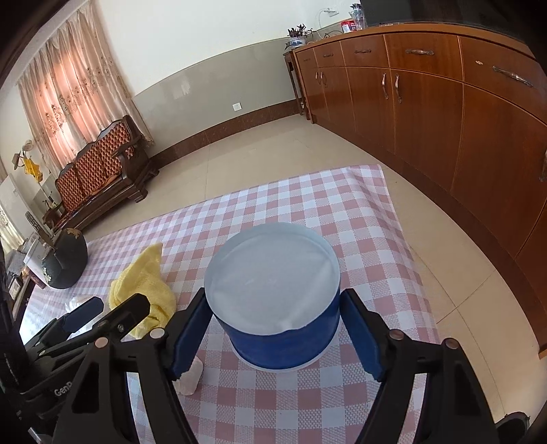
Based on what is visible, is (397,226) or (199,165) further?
(199,165)

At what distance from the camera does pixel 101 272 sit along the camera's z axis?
275mm

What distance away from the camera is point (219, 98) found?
188.3cm

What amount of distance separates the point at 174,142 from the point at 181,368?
2596mm

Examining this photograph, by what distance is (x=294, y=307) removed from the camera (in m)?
0.087

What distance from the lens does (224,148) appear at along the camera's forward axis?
1.936 meters

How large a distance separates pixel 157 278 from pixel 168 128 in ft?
8.029

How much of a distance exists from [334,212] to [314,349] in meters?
0.143

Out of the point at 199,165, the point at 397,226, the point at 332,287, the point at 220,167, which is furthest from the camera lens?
the point at 199,165

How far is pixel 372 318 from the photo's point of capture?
0.267ft

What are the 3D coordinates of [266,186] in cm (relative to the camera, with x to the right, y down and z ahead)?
(-1.2, -6.7, 28.2)

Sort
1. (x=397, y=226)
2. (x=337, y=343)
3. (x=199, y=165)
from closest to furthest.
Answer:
(x=337, y=343) < (x=397, y=226) < (x=199, y=165)

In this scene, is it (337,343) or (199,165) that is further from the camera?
(199,165)

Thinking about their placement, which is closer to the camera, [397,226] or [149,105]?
[397,226]

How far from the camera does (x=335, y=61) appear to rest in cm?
91.0

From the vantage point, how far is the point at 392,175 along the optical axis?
94.0cm

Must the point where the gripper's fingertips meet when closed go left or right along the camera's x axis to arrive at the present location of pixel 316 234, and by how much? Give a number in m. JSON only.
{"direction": "right", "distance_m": 0.021}

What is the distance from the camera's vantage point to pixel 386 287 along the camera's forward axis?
13.8cm

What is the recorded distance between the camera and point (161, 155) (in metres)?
2.138

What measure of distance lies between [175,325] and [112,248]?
36.8cm

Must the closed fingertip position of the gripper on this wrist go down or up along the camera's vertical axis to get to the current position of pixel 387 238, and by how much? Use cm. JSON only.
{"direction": "up", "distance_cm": 3.4}

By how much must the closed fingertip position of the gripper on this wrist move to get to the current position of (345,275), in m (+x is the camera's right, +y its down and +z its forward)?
(0.054, -0.005, 0.028)

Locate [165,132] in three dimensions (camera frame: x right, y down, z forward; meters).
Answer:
(-1.273, -1.192, 1.969)

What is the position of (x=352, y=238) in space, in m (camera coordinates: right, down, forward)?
(0.069, 0.003, 0.179)

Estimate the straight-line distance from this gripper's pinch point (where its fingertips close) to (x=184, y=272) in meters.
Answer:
0.130

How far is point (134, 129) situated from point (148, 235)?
7.610ft

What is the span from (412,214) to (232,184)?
1.070 m
